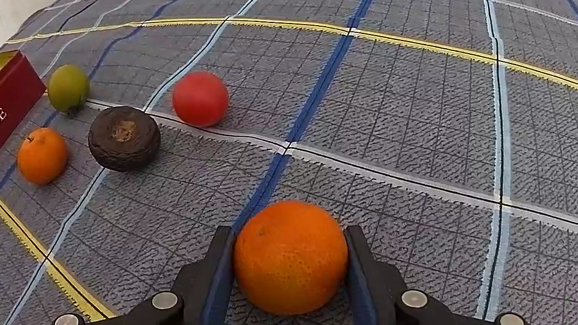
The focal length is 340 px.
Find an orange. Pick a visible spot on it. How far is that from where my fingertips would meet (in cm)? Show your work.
Where the fingertips would meet: pixel (291, 243), depth: about 12.9 cm
Orange: pixel (291, 256), depth: about 9.8 cm
Ahead = object depth - fingertip depth = 9.8 - 12.9 = -3.1 cm
Right of the fingertips: about 0.0 cm
Down from the fingertips: about -0.5 cm
Straight-line distance = sqrt(ahead^2 + right^2 + down^2) = sqrt((-3.1)^2 + 0.0^2 + (-0.5)^2) = 3.1 cm
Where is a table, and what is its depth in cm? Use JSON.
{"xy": [455, 119], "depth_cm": 15.7}
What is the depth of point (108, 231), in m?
0.146
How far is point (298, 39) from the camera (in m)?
0.225
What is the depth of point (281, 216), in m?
0.107
